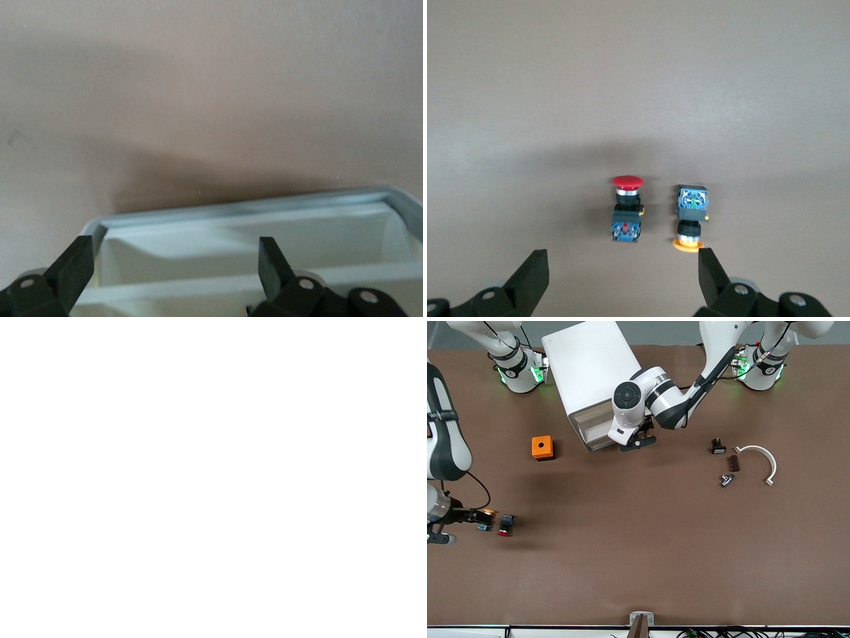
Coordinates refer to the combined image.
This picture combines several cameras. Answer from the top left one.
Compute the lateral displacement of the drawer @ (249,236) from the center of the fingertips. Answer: 6.0 cm right
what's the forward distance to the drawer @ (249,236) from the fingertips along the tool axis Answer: 8.3 cm
